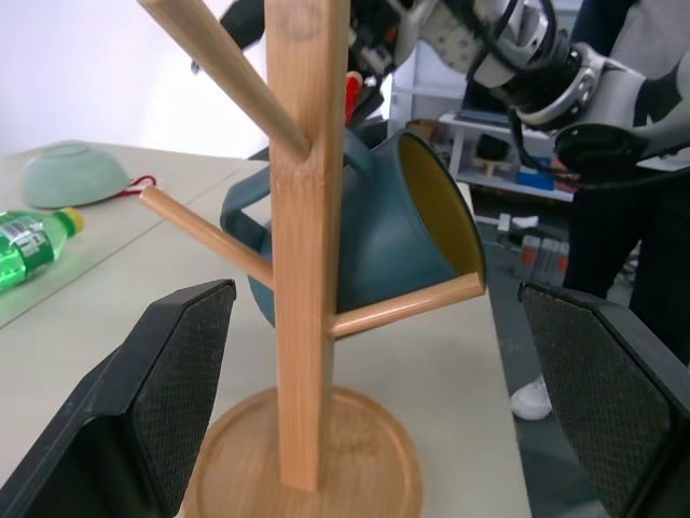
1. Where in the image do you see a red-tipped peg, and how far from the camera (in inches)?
I don't see the red-tipped peg anywhere in the frame.
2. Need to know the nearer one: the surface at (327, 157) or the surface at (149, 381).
The surface at (149, 381).
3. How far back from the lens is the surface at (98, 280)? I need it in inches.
About 15.9 inches.
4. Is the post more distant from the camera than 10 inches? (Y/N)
N.
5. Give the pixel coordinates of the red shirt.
This photo doesn't show any red shirt.
